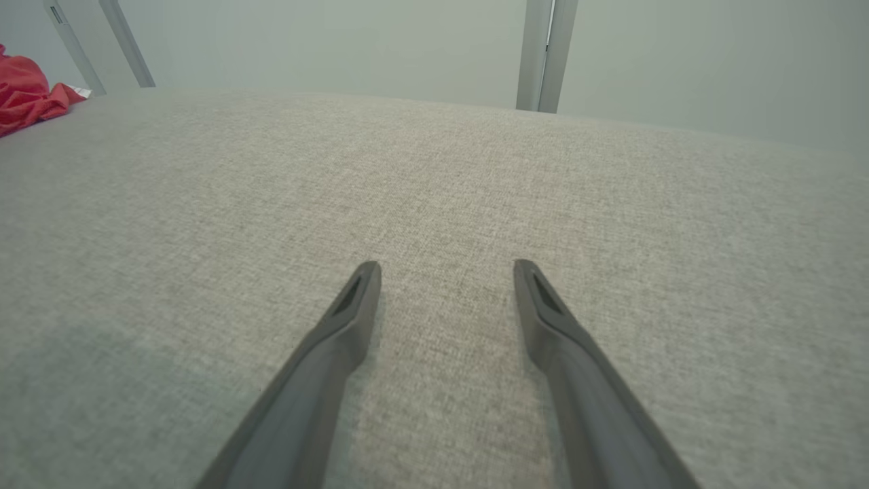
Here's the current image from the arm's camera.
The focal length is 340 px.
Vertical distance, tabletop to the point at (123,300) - 0.0 cm
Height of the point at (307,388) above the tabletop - 2.2 cm
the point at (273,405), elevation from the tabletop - 2.4 cm
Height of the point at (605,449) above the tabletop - 2.3 cm
